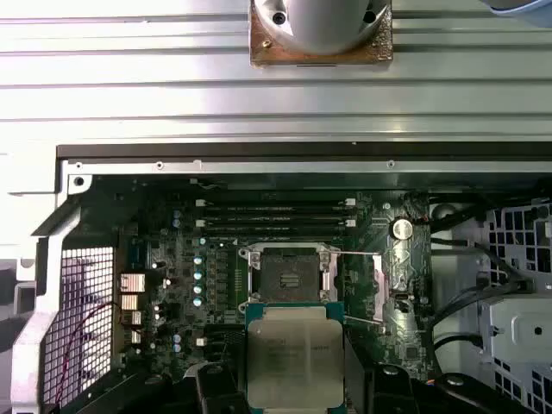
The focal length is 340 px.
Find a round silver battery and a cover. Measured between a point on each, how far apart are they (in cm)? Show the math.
Round silver battery: pixel (402, 227), depth ~ 34.3 cm
Cover: pixel (379, 289), depth ~ 29.4 cm
Offset across the image ~ 6.3 cm
Depth offset = 34.3 - 29.4 = 4.9 cm
Total distance = sqrt(offset across the image**2 + depth offset**2) = sqrt(6.3**2 + 4.9**2) = 8.0 cm
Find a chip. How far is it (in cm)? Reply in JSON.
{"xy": [293, 357], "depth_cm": 15.3}
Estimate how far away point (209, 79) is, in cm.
38.1
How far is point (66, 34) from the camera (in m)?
0.39
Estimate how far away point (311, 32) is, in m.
0.34
